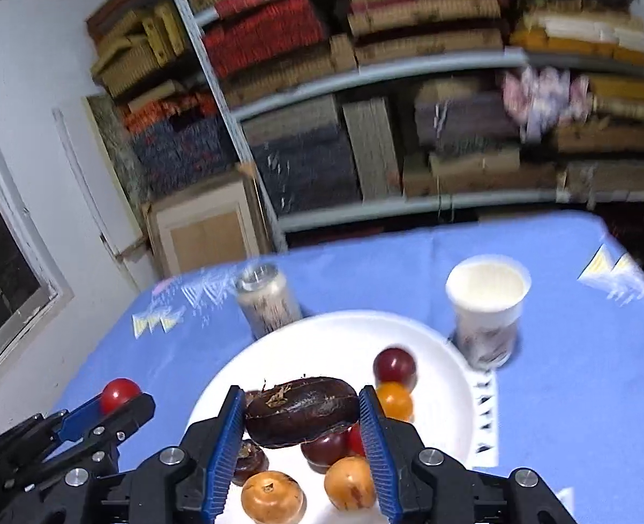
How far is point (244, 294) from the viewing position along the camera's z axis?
0.359 meters

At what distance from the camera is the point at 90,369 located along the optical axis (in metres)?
0.458

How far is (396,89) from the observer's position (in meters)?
1.127

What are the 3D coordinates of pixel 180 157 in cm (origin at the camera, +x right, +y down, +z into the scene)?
(-66.5, -52.2, 143.1)

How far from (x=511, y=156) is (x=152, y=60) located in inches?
60.71

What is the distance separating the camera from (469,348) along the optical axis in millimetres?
265

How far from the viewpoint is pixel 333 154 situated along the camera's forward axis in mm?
1243

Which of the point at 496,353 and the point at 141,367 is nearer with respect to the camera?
the point at 496,353

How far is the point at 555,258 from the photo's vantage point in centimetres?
36.4

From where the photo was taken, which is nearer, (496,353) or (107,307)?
(496,353)

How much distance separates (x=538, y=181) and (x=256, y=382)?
1.210m

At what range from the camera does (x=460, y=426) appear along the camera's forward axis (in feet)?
0.678

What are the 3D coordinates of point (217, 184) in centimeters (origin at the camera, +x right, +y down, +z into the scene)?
(-43.2, -33.4, 131.6)

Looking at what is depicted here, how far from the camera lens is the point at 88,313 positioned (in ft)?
3.855

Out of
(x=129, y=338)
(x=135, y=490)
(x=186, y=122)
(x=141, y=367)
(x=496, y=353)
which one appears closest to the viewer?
(x=135, y=490)

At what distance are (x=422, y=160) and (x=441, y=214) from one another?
0.783ft

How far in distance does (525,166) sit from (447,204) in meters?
0.354
